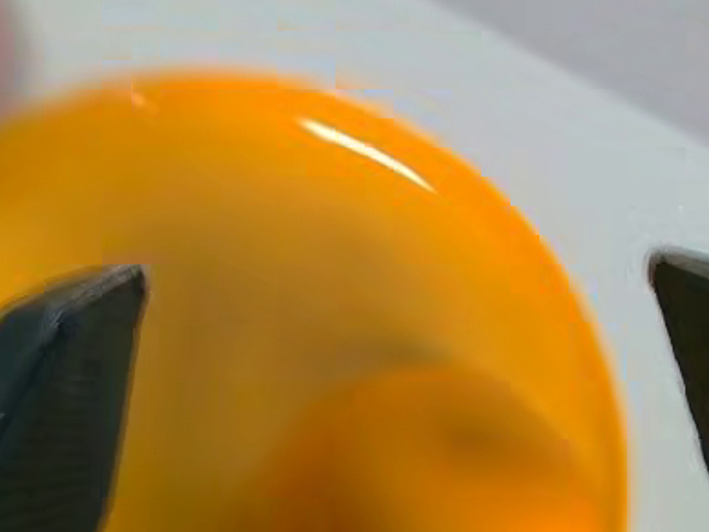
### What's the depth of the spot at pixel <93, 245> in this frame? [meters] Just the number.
0.203

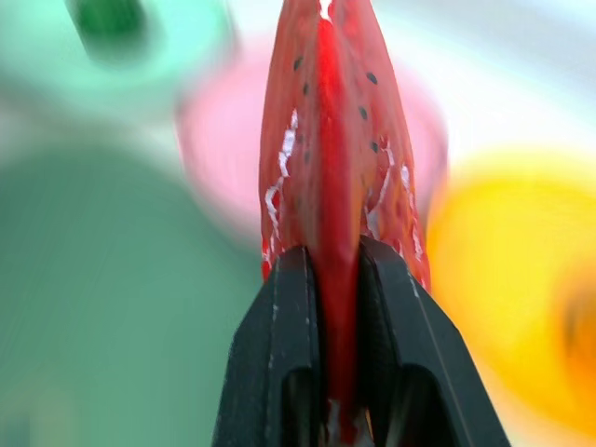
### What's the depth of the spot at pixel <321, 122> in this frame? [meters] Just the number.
0.077

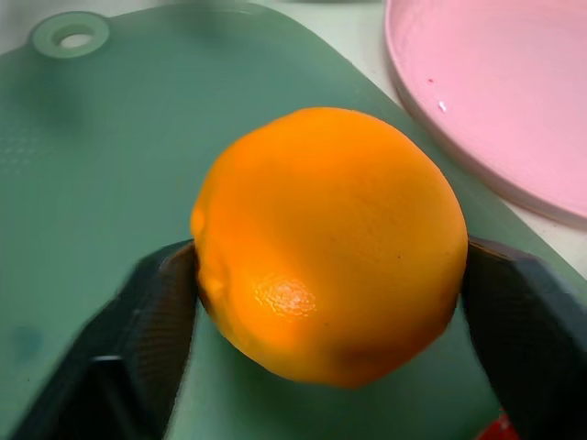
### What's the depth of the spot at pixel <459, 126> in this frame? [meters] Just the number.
0.170

